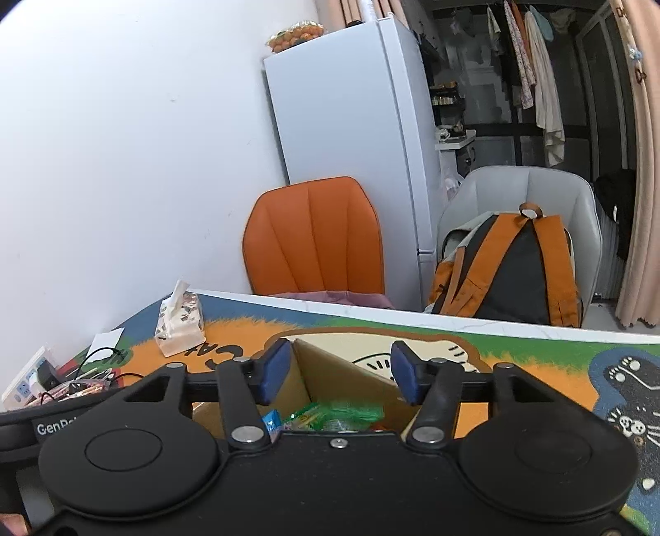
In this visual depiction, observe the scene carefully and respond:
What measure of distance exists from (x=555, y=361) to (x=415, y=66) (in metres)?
1.09

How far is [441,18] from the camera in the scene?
2120mm

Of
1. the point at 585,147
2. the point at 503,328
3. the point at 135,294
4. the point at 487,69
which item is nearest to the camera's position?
the point at 503,328

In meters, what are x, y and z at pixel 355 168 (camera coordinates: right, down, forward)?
(0.060, -0.363, 1.039)

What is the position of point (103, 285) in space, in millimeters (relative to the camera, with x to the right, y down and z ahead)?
(-600, 35, 621)

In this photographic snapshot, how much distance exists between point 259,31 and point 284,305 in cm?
115.0

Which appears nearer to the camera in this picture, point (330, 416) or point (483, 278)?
point (330, 416)

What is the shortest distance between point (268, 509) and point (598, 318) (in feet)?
6.30

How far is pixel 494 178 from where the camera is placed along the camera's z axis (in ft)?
2.51

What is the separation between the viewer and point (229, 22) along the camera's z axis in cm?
83.3

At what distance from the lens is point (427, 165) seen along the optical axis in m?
1.00

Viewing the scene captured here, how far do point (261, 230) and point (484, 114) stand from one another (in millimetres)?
2675

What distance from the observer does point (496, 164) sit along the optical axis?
2659 mm

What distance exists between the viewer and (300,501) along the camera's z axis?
4.0cm

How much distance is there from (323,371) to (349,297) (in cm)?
75.9

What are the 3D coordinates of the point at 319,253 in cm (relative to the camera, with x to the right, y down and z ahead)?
(-6.8, -6.5, 108.8)

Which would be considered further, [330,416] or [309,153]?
[309,153]

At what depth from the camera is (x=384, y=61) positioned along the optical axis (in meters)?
0.82

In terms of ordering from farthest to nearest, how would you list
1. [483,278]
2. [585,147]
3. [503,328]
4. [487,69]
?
[487,69] → [585,147] → [483,278] → [503,328]

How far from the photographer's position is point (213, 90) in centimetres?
85.2

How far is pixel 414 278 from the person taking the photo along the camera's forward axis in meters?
1.13

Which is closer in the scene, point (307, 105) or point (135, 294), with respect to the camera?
point (135, 294)

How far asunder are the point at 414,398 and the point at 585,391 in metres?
0.33
